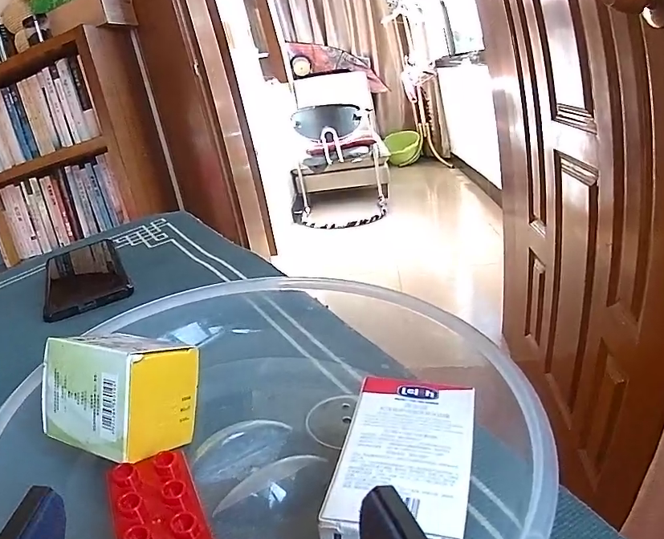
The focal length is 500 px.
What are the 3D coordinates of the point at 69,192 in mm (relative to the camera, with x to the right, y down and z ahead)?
(-613, -207, 1062)

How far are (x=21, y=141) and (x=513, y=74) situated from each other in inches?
45.66

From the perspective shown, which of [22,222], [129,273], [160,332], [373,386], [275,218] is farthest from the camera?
[275,218]

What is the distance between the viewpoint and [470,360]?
20.1 cm

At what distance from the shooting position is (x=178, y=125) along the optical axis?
3.806 feet

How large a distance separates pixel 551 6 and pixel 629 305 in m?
0.487

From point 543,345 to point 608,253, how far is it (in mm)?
418

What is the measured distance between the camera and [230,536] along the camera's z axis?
0.154 meters

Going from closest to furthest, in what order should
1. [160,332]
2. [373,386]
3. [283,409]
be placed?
[373,386] < [283,409] < [160,332]

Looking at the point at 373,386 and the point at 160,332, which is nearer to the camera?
the point at 373,386

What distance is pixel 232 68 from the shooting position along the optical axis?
2.030 meters

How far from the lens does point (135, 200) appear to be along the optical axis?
39.30 inches

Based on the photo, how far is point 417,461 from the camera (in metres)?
0.152

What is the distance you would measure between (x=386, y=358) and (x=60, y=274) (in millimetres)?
333

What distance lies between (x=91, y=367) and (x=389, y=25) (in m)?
4.700

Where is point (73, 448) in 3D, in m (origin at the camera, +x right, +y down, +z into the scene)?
(-0.112, 0.077, 0.183)

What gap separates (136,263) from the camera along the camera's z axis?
1.430 feet

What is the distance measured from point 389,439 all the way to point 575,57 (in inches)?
29.63

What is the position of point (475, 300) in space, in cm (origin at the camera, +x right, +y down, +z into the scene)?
(57.9, 10.3, 192.6)

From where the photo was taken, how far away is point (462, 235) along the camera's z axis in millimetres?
2636

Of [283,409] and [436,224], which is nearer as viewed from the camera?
[283,409]

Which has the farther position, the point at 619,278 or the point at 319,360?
the point at 619,278

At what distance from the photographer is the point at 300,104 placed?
13.705 feet
